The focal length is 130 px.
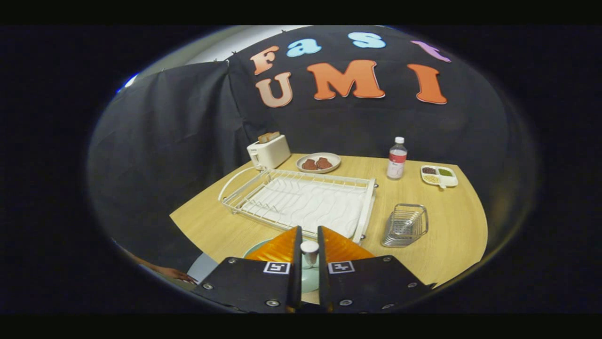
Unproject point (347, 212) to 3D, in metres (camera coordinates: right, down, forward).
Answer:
(0.159, 0.109, 0.375)

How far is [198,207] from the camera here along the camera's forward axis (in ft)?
1.641

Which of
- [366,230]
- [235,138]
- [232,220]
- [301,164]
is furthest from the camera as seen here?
[235,138]

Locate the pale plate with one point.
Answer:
(256, 246)

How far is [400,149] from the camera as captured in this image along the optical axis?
37.1cm

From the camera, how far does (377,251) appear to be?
23.8 centimetres

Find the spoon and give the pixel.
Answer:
(309, 251)

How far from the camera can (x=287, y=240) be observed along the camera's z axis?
110 mm

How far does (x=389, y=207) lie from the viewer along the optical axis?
336mm

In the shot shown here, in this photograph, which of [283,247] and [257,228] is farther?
[257,228]

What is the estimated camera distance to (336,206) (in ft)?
1.322

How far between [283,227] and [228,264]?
298mm

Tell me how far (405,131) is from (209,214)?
3.280 feet

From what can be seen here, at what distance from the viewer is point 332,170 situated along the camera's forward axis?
58.8 cm

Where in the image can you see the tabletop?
[447,236]

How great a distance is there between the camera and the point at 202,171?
833mm

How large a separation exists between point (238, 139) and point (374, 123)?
973mm

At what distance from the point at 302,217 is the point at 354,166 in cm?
36.4

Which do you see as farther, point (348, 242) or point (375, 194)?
point (375, 194)

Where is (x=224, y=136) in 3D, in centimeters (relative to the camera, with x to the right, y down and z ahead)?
(-58.0, -32.7, 92.1)
